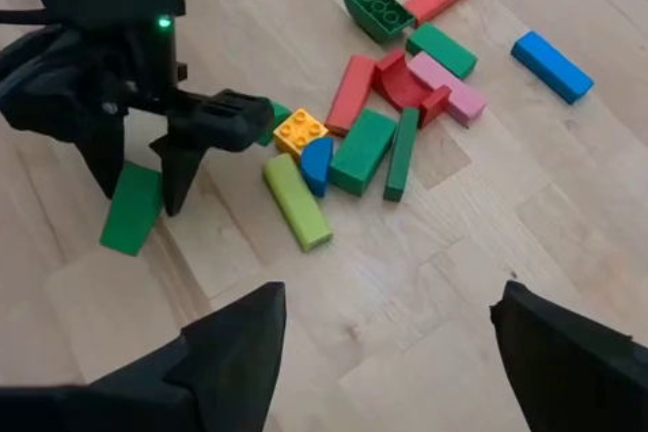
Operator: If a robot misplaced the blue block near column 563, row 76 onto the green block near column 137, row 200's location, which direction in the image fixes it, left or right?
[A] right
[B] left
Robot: A
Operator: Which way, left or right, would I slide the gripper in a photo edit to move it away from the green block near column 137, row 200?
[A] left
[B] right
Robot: B
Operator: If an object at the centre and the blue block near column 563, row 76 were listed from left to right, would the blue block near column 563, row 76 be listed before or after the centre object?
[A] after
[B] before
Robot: A
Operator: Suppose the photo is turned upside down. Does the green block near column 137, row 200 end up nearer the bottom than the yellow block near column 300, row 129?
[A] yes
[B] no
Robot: B
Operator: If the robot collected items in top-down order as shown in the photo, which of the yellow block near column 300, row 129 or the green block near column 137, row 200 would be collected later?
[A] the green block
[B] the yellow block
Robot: A
